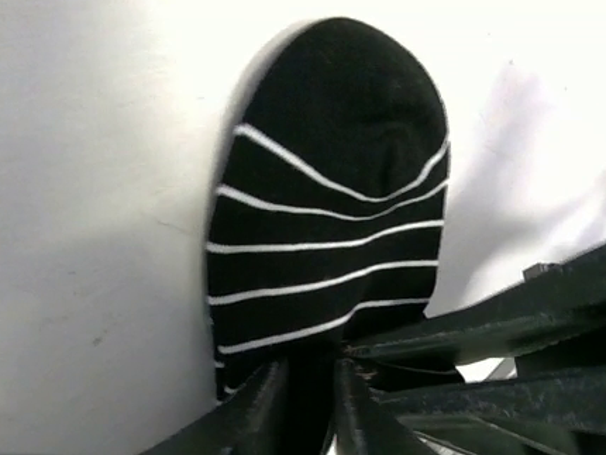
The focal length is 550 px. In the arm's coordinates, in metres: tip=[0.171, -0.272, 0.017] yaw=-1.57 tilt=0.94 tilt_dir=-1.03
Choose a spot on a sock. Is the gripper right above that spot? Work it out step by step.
Sock: pixel (323, 244)
Where the gripper would land: (277, 353)
Offset right in the image: about 0.009 m
Offset up in the image: about 0.032 m
Image right, in the arm's axes = (cos(yaw), sin(yaw)) = (cos(-1.57), sin(-1.57)) = (0.001, -1.000)
Image up, in the arm's axes = (-sin(yaw), cos(yaw)) = (1.000, 0.001)
Move = offset right * image right + offset up * image up = 0.009 * (0.001, -1.000) + 0.032 * (1.000, 0.001) = (0.032, -0.009) m
Target = tip + move = (0.171, -0.272) + (0.032, -0.009) = (0.203, -0.281) m
Distance to move = sqrt(0.032^2 + (-0.009)^2) = 0.033 m
Lined up (within 0.02 m)? 0.033 >= 0.02, so no
